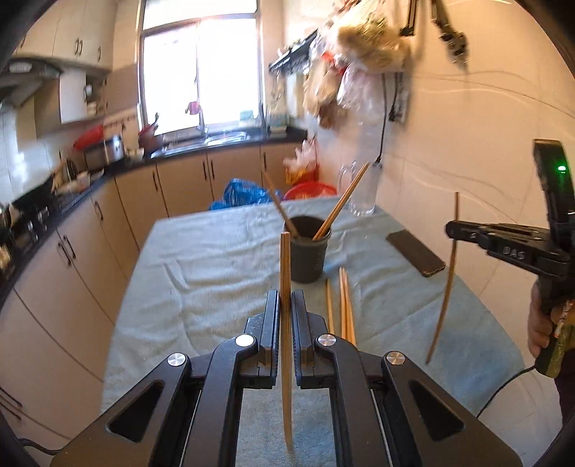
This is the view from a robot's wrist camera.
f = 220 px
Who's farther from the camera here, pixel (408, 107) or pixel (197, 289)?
Pixel (408, 107) sits farther back.

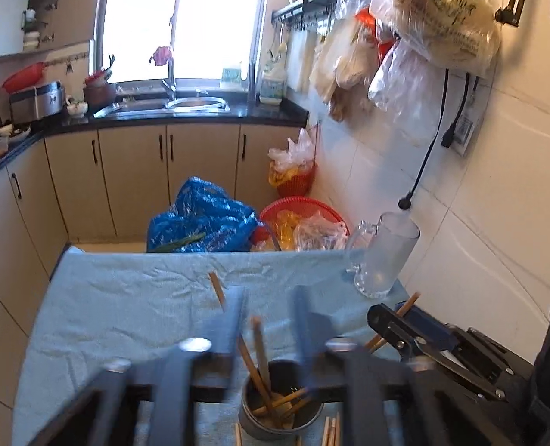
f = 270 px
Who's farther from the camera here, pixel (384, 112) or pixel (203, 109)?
Pixel (203, 109) sits farther back.

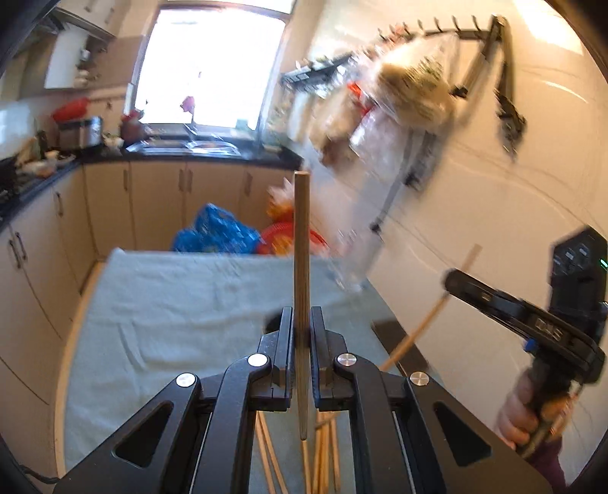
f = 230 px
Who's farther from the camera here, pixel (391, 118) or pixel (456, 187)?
Pixel (391, 118) sits farther back.

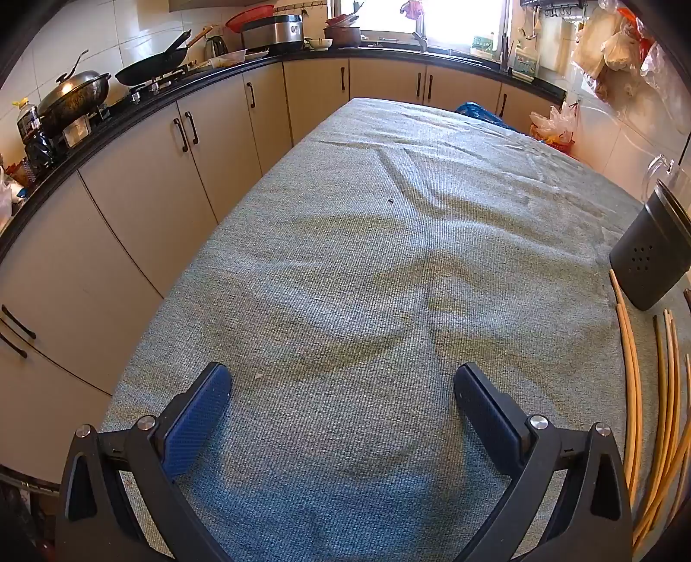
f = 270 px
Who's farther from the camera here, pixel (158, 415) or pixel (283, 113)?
Pixel (283, 113) sits farther back.

